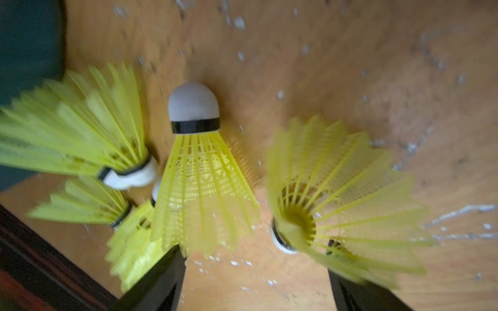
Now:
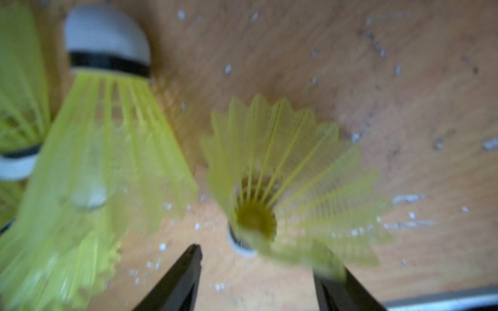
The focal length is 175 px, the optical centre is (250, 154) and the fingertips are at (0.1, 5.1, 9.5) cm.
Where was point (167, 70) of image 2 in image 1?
[229, 101]
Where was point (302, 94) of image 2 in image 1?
[353, 111]
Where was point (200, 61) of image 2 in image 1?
[256, 91]
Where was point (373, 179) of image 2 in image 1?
[433, 188]
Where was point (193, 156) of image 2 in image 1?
[249, 169]
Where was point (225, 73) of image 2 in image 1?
[278, 98]
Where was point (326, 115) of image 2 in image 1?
[378, 128]
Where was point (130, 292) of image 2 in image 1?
[196, 279]
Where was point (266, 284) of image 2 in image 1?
[317, 284]
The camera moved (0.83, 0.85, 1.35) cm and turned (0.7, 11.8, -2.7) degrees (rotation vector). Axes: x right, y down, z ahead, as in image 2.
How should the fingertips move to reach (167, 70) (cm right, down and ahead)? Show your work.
In image 1: (229, 101)
Lens distortion: small
Corrected for the turn = (229, 101) rotated by (-0.7, -11.8, 2.7) degrees = (194, 99)
Parallax in y = 99 - 70 = 29 px
Pixels from centre = 99 - 154 = -55 px
Depth = (focal length × move down - pixels from centre × move ahead) / parallax = (175 × 0.85 - (-55) × 1.35) / 29 = (148.75 - (-74.25)) / 29 = 223 / 29 = 7.7 cm
Right of the camera ≈ -3.7 cm
Down from the camera ≈ -3.5 cm
Offset = (right, down, depth) - fingertips = (-3.7, -3.5, 7.7) - (0.1, 5.1, 9.5) = (-3.8, -8.6, -1.8) cm
Between the fingers? no
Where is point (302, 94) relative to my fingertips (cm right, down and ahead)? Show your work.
In image 1: (353, 111)
Lens distortion: small
Corrected for the turn = (353, 111) rotated by (-0.7, -11.8, 2.7) degrees = (311, 121)
Parallax in y = 121 - 94 = 27 px
Pixels from centre = 121 - 154 = -33 px
Depth = (focal length × move down - pixels from centre × move ahead) / parallax = (175 × 0.85 - (-33) × 1.35) / 27 = (148.75 - (-44.55)) / 27 = 193.3 / 27 = 7.2 cm
Right of the camera ≈ 2.2 cm
Down from the camera ≈ -2.3 cm
Offset = (right, down, depth) - fingertips = (2.2, -2.3, 7.2) - (0.1, 5.1, 9.5) = (2.1, -7.4, -2.3) cm
Between the fingers? no
